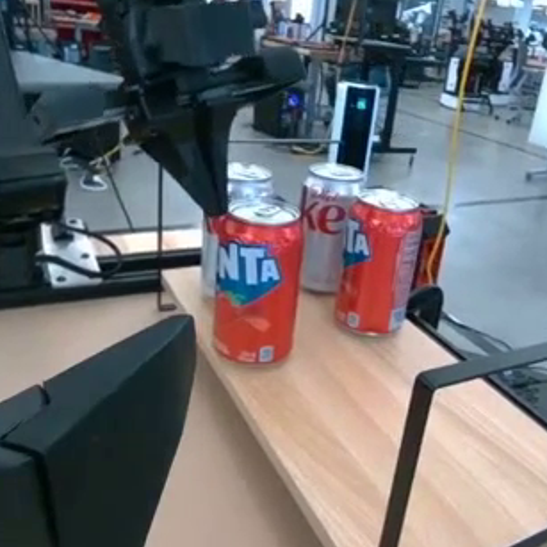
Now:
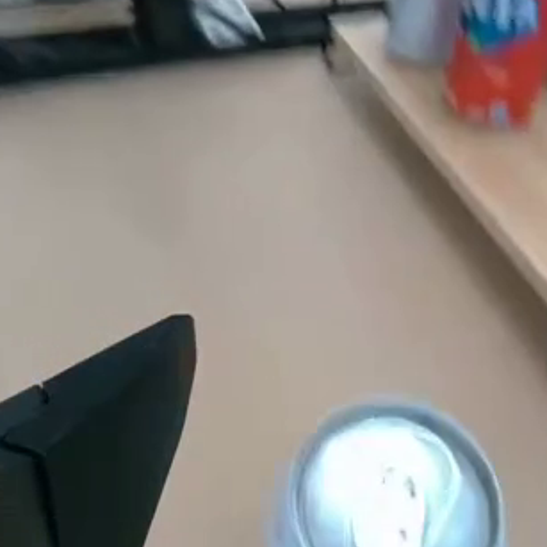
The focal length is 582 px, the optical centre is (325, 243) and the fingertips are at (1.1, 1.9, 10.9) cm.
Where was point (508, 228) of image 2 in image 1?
[275, 446]
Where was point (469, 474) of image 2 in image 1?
out of view
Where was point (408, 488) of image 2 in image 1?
out of view
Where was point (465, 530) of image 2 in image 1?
out of view
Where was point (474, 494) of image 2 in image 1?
out of view
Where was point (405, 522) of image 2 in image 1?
out of view
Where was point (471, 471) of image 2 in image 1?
out of view
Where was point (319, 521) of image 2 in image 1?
out of view
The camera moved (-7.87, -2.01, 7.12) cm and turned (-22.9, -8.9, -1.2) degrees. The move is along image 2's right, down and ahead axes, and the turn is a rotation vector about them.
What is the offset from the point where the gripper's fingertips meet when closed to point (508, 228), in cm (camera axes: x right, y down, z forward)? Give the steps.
In image 1: (275, 446)
Lens distortion: small
Corrected for the turn = (275, 446) rotated by (22.9, 8.9, 1.2) degrees = (365, 205)
Disparity in x = 365 − 508 = -143 px
Pixels from centre = 365 − 325 = 40 px
Depth = (focal length × move right − pixels from centre × move ahead) / disparity = (582 × (-7.87) − 40 × 7.12) / (-143) = (-4580.34 − 284.8) / (-143) = -4865.14 / (-143) = 34.0 cm
Right of the camera = (x − centre x) × depth / focal length = (508 − 325) × 34.0 / 582 = 10.7 cm
Down from the camera = (y − centre y) × depth / focal length = (228 − 243) × 34.0 / 582 = -0.9 cm
From the fingertips = (right, down, depth) − fingertips = (10.7, -0.9, 34.0) − (1.1, 1.9, 10.9) = (9.6, -2.8, 23.1) cm
Between the fingers? no
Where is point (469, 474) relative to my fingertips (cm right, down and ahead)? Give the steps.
In image 1: out of view, so can't triangulate
Depth ≈ 15.3 cm
Right of the camera = (x − centre x) × depth / focal length = (469 − 325) × 15.3 / 582 = 3.8 cm
Down from the camera = (y − centre y) × depth / focal length = (474 − 243) × 15.3 / 582 = 6.1 cm
From the fingertips = (right, down, depth) − fingertips = (3.8, 6.1, 15.3) − (1.1, 1.9, 10.9) = (2.7, 4.2, 4.4) cm
Between the fingers? no
